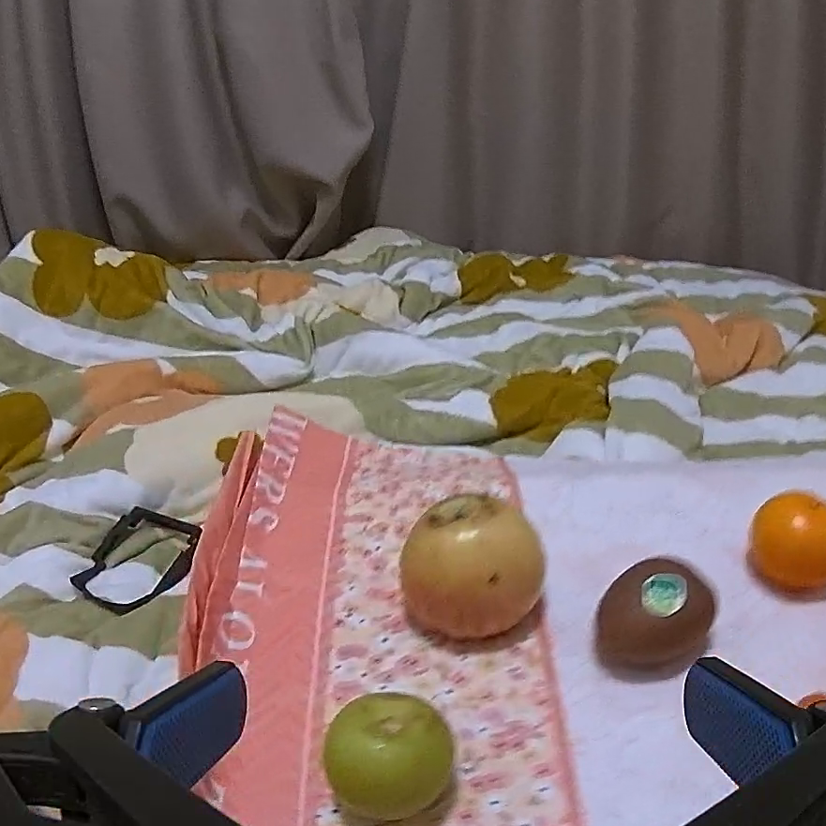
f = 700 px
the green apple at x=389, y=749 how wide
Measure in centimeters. Around 5.1 centimetres.
